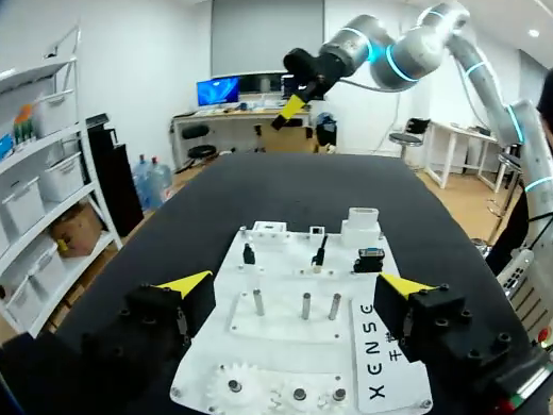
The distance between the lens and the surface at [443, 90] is 69.6 in.
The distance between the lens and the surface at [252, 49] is 100.6 in.
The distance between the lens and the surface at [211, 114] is 91.8 in.
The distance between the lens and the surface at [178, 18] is 73.8 in.
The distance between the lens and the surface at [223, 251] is 13.9 in.
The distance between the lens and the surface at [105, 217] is 49.4 in.
